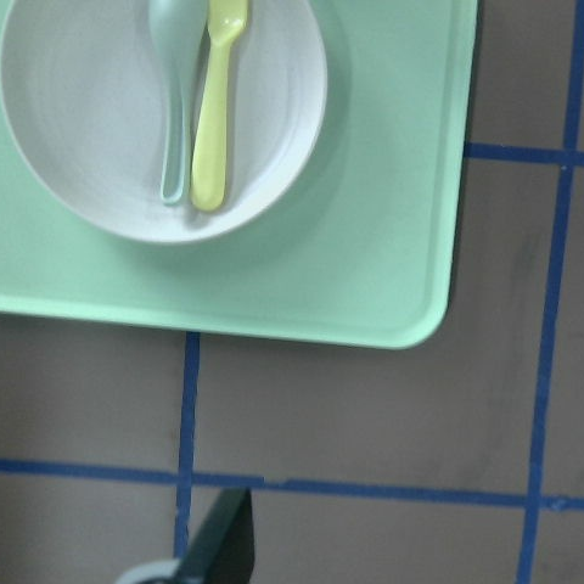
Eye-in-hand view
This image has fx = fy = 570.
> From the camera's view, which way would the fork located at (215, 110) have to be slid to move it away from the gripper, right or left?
left
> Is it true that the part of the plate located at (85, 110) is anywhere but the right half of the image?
yes
